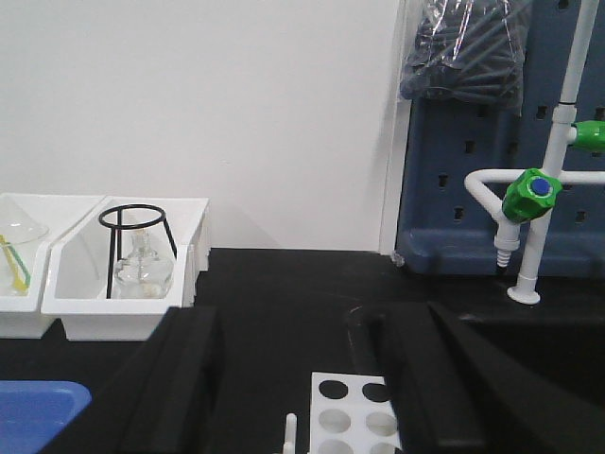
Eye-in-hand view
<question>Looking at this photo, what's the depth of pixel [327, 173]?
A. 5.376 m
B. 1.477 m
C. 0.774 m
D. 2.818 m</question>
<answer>C. 0.774 m</answer>
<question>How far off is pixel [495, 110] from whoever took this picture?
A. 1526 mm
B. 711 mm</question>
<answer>B. 711 mm</answer>
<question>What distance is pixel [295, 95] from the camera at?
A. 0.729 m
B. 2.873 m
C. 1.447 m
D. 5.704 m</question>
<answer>A. 0.729 m</answer>
